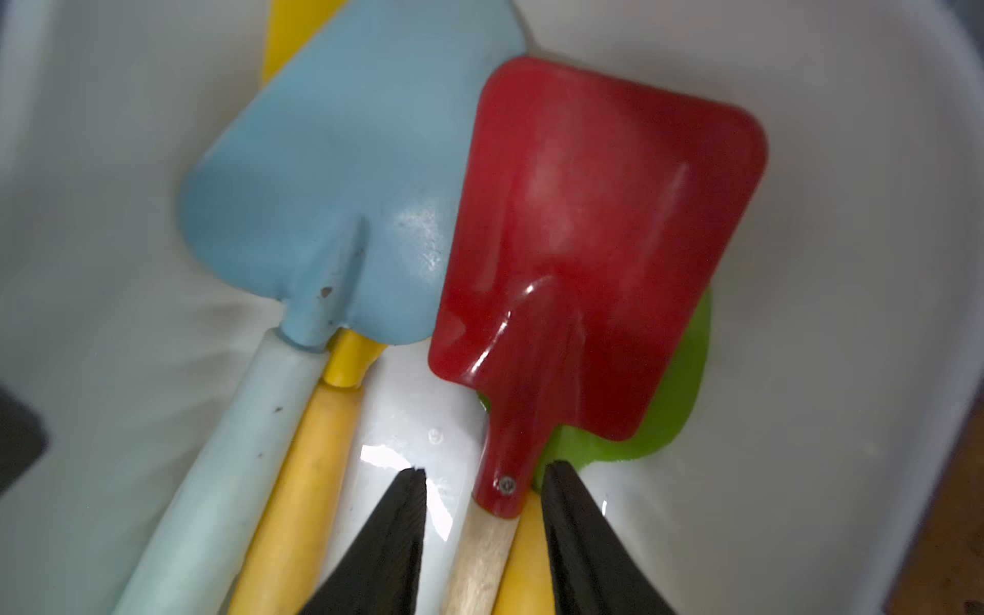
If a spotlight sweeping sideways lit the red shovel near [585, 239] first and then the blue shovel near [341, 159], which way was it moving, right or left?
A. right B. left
B. left
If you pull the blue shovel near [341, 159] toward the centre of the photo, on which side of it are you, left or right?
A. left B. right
B. right
